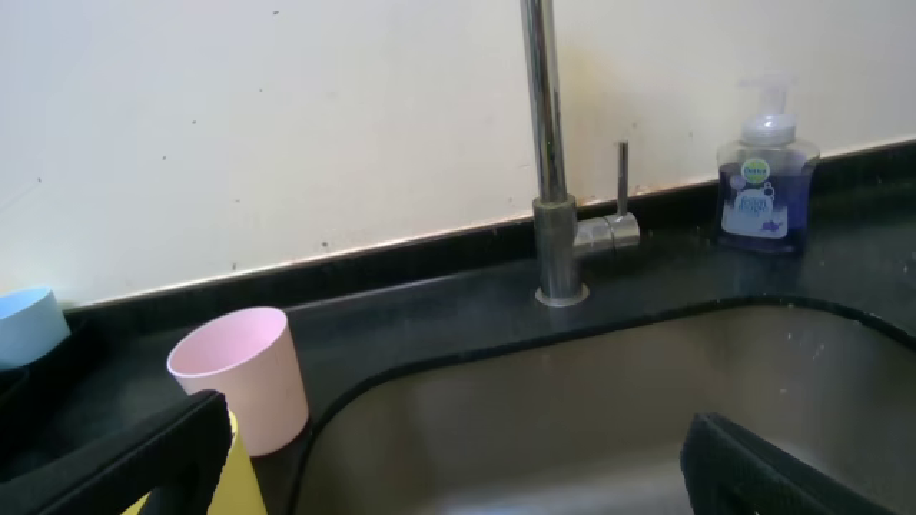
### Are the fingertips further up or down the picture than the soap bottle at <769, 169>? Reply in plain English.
In the picture, the fingertips appear further down.

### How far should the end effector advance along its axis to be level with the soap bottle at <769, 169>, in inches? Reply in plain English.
Along where the gripper points, the separation between its tips and the soap bottle at <769, 169> is 13.4 inches.

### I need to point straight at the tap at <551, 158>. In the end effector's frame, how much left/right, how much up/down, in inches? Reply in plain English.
To line the gripper up with the tap at <551, 158> in its own frame, it should move 2.8 inches to the right and 1.1 inches down.

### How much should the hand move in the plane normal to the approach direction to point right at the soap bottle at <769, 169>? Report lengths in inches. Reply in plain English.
The alignment correction needed for the soap bottle at <769, 169> in the end effector's frame is 10.7 inches to the right and 1.9 inches down.

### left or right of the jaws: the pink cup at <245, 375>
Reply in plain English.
From the hand's current position, the pink cup at <245, 375> is to the left.

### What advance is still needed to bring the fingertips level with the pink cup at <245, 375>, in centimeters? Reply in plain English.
The fingertips would draw level with the pink cup at <245, 375> after a forward move of 15.1 centimeters.

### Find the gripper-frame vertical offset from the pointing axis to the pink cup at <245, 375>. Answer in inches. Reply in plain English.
The TCP, moving up or down in the gripper's frame to center on the pink cup at <245, 375>, needs to go 4.9 inches down.

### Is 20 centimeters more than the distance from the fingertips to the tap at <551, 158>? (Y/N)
N

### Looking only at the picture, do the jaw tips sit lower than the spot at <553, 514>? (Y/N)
N.

